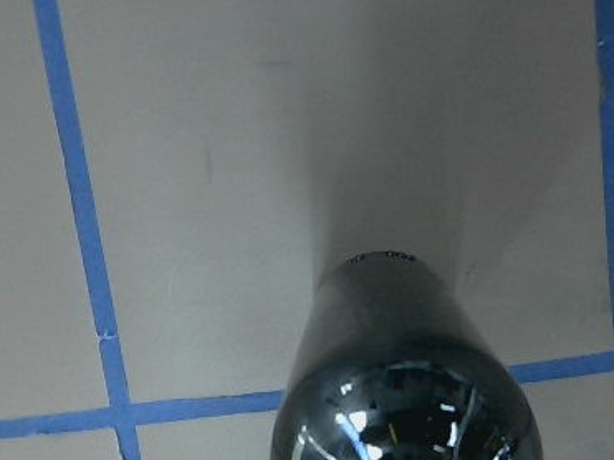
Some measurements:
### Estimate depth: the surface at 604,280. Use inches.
13.7 in

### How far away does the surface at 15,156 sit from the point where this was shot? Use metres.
0.355 m

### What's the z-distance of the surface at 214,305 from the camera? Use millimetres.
360 mm

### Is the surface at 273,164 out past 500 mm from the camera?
no

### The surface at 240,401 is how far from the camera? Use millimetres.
366 mm

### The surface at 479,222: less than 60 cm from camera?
yes

